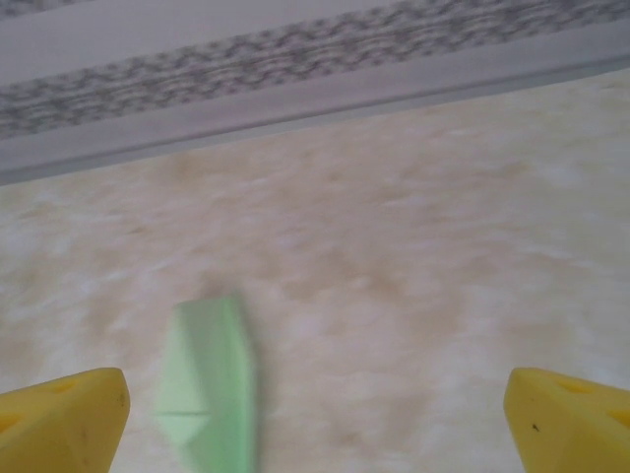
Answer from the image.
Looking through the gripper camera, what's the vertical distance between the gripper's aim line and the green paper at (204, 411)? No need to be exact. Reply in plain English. Moving 8 inches down aligns it.
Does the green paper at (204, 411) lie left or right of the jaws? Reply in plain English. My answer: left.
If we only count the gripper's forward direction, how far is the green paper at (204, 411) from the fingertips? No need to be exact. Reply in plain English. That'd be 6 inches.
